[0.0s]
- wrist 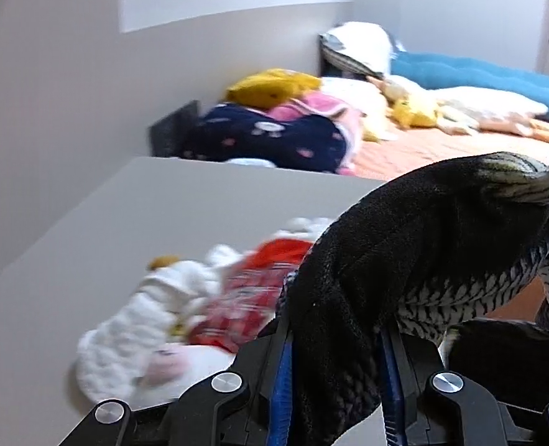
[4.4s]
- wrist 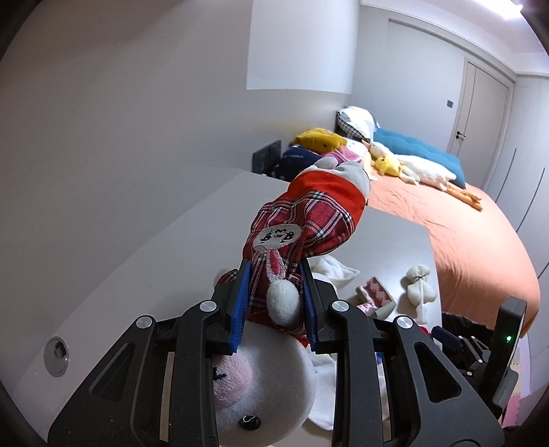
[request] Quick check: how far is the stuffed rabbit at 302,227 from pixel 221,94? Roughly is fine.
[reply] approx. 373 mm
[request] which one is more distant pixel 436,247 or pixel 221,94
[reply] pixel 436,247
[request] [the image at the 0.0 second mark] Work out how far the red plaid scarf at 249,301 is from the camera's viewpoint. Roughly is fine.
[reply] approx. 257 mm
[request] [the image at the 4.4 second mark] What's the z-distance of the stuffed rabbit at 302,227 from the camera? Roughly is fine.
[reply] approx. 124 mm
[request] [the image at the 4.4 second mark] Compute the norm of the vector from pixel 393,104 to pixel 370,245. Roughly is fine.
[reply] approx. 2821 mm
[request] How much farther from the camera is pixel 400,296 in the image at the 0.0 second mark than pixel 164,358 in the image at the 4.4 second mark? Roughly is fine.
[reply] 36 mm
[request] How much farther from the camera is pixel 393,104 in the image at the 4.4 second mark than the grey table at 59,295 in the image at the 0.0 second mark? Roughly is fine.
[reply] 1866 mm
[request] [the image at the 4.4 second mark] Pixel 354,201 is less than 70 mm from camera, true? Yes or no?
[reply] no
